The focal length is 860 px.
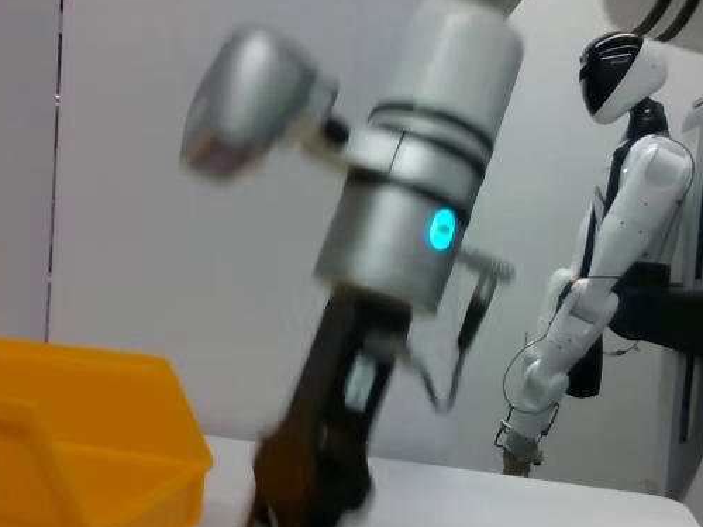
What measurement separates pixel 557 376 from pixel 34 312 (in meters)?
1.378

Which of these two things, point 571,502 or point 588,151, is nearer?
point 571,502

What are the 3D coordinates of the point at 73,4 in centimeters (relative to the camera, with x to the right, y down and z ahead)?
(-27.3, -25.5, 84.0)

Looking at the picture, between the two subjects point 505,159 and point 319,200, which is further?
point 505,159

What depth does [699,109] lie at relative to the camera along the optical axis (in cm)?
206.8

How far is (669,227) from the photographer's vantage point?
201.6cm

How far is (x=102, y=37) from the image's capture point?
0.838 metres

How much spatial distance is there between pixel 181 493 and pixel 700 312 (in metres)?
1.753

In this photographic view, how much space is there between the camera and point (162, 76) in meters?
0.832

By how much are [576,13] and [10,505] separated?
2.479 m

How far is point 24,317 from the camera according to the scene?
81.8 centimetres

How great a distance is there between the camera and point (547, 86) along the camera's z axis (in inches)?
102.33

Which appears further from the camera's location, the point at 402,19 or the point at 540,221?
the point at 540,221

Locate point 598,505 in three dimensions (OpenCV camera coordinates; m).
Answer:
(0.196, 0.193, 0.699)

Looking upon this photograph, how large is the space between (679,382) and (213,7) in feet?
5.305

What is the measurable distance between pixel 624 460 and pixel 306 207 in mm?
2144

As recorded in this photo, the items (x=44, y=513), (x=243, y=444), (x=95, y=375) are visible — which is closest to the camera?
(x=44, y=513)

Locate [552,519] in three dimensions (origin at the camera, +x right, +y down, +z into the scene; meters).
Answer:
(0.152, 0.193, 0.659)

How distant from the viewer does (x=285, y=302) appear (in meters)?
0.824

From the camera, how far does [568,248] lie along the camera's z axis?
261.0cm

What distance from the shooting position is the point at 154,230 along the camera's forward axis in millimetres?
839

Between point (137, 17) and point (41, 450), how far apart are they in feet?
1.797

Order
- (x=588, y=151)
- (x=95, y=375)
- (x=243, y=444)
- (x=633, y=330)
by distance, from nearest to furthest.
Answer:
(x=95, y=375) < (x=243, y=444) < (x=633, y=330) < (x=588, y=151)
